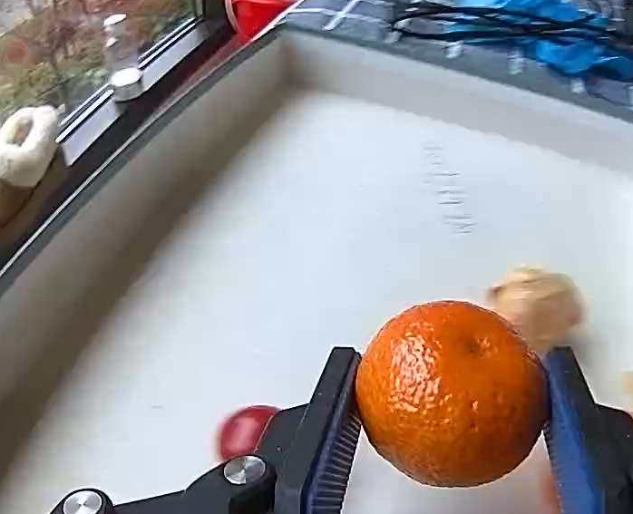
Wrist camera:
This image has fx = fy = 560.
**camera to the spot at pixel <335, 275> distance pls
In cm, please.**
That's 20.0 centimetres.

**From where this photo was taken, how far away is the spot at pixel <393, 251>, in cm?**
Roughly 20.8 centimetres from the viewpoint.

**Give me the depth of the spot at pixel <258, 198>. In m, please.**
The depth is 0.229 metres.

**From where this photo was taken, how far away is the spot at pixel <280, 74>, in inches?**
About 11.1 inches from the camera.

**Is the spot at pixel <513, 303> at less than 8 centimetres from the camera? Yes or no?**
No

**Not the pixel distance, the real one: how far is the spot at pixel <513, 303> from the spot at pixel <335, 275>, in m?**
0.065 metres or so.

